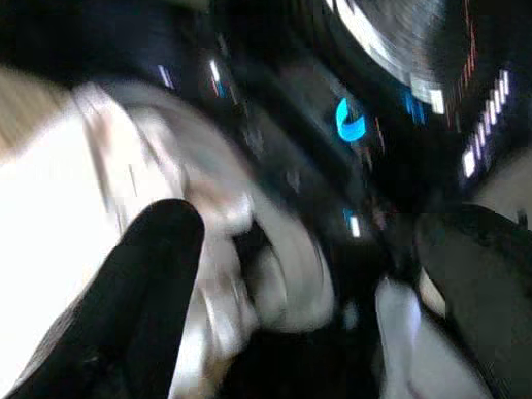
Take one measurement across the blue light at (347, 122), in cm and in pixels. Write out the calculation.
True size ≈ 5.4 cm
Edges: (336, 110), (361, 137)
Apparent size = √((361 − 336)² + (137 − 110)²) = 37 px
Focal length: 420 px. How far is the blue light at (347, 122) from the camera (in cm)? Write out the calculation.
Depth = focal length × true size / apparent size = 420 × 5.4 / 37 = 61.3 cm
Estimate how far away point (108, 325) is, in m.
0.059
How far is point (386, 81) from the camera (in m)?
0.564
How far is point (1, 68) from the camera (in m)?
0.343
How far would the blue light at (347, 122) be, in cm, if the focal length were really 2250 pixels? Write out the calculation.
Depth = focal length × true size / apparent size = 2250 × 5.4 / 37 = 328.4 cm
